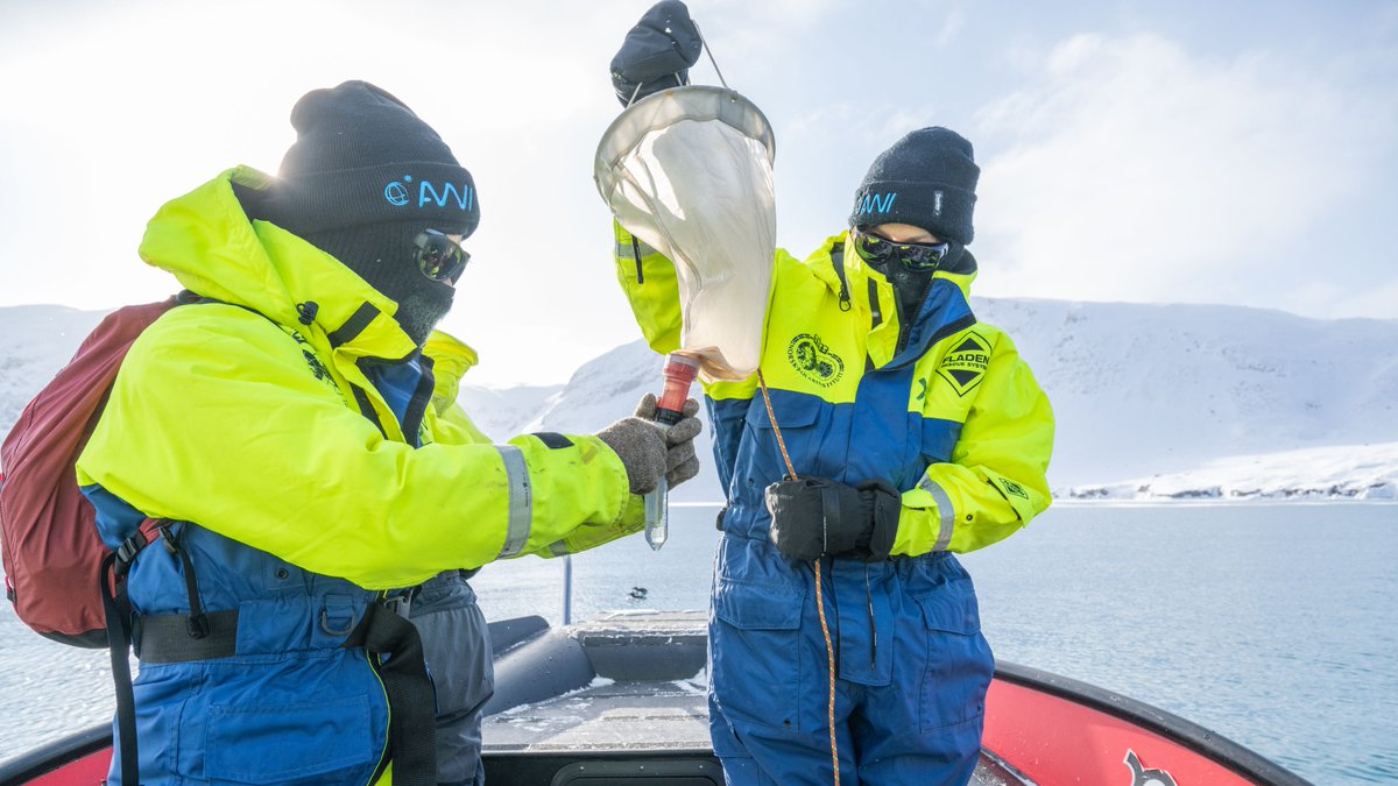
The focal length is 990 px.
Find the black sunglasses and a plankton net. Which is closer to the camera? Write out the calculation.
Black sunglasses: at (899, 252), depth ≈ 149.6 cm
Plankton net: at (700, 211), depth ≈ 123.1 cm
Depths: 123.1 < 149.6
Answer: plankton net
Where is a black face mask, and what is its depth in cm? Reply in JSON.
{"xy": [392, 271], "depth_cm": 125.7}
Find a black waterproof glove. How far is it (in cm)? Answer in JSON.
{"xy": [833, 517], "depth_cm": 130.9}
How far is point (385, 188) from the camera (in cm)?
122.6
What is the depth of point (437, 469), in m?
0.99
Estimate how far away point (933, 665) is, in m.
1.37
